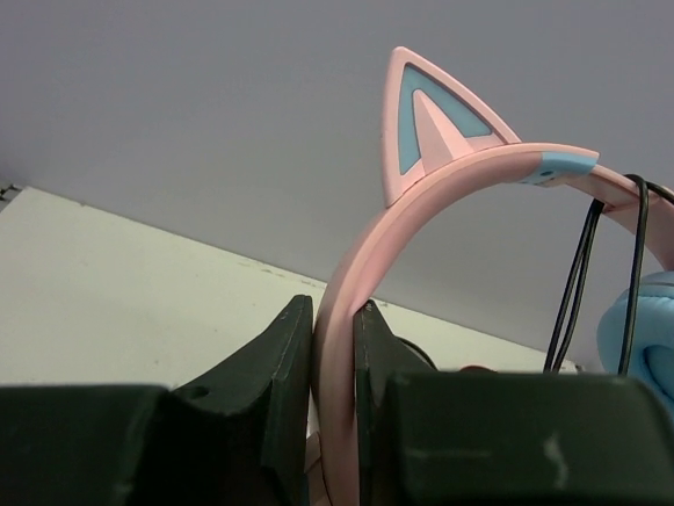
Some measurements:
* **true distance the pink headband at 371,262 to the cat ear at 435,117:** 2.1 in.
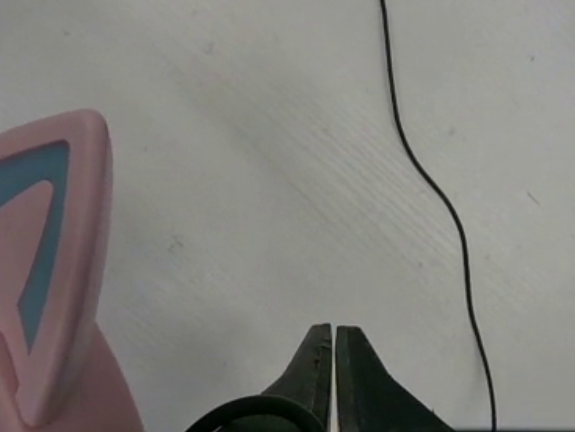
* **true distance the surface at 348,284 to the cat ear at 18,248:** 10.3 in.
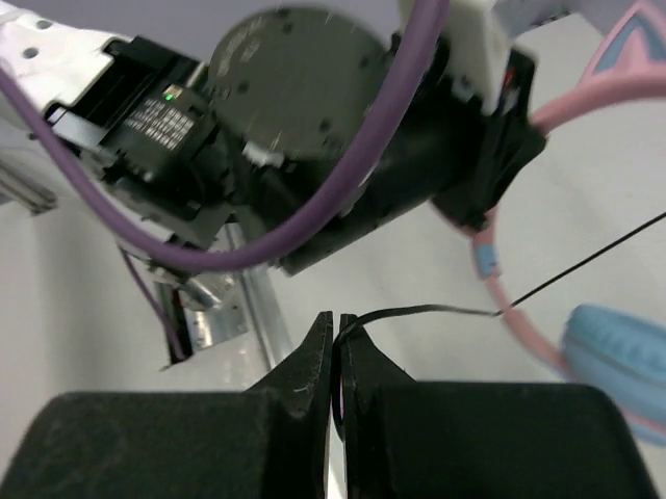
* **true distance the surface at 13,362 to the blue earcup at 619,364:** 29.4 in.
